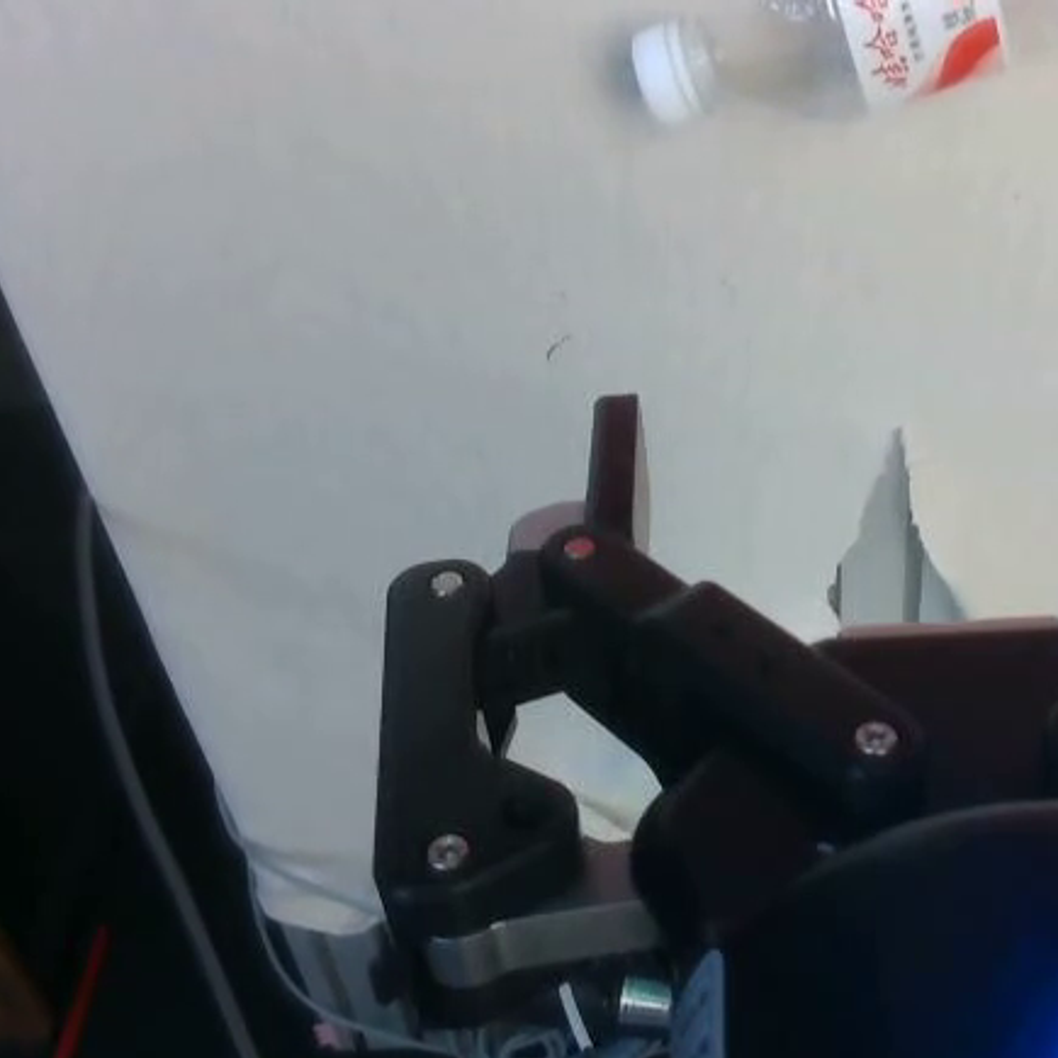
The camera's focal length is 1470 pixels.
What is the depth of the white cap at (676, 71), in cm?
51.0
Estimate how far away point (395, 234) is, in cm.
59.7
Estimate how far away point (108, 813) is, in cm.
120.4
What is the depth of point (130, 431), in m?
0.67
